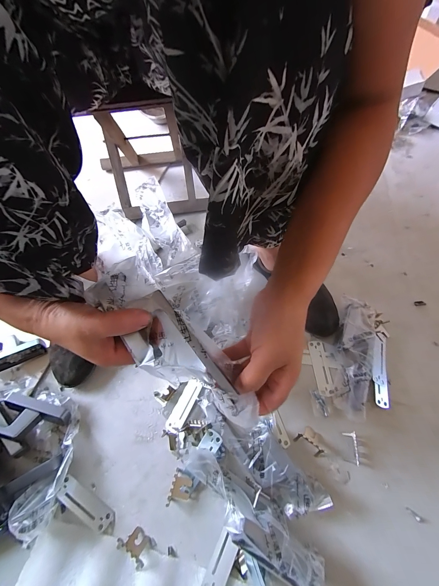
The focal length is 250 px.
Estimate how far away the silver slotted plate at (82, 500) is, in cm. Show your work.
Edges: (62, 484), (109, 526)
True size ~ 9.1 cm
Size in the image = sqrt((109 - 62)**2 + (526 - 484)**2) = 63 px
Depth = focal length * true size / size in the image = 250 * 9.1 / 63 = 36.1 cm
